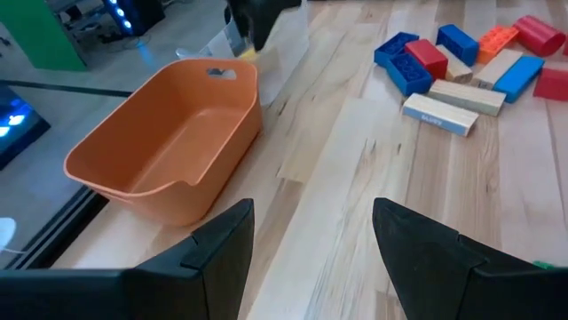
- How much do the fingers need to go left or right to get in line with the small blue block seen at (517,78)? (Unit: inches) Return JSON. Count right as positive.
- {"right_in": 10.1}
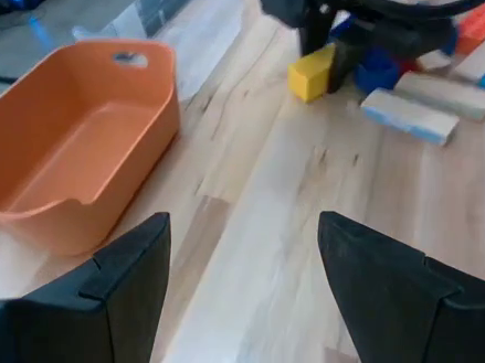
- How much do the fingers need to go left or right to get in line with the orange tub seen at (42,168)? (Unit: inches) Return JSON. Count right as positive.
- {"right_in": -7.2}
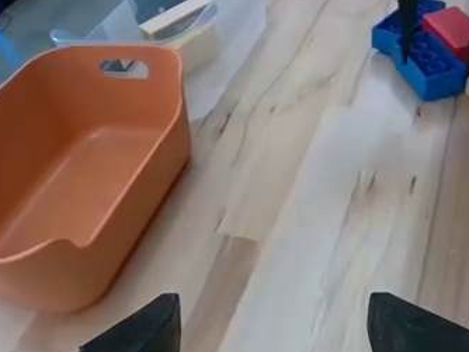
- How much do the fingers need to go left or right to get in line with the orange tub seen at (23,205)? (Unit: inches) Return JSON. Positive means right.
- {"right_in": -7.1}
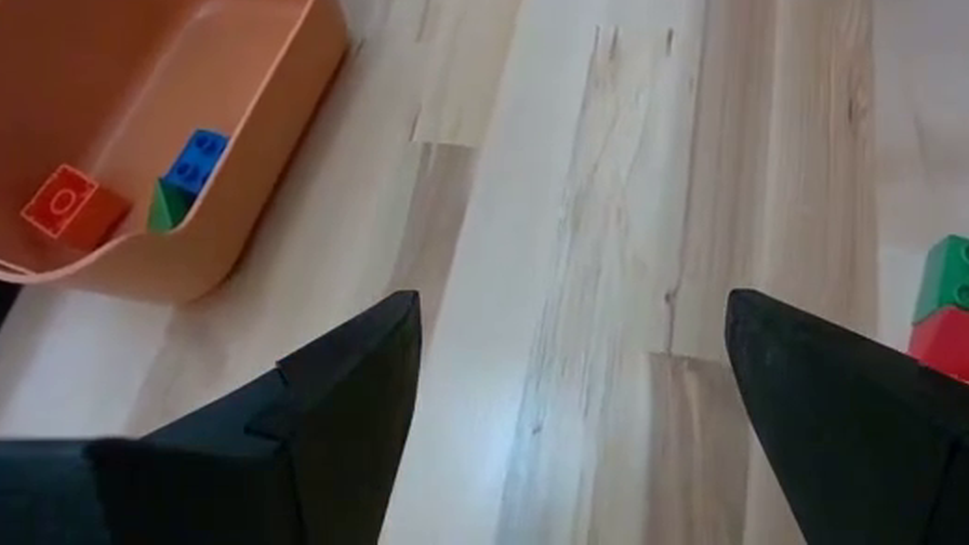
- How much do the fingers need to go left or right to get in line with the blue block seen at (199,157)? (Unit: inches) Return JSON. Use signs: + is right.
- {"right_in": -6.6}
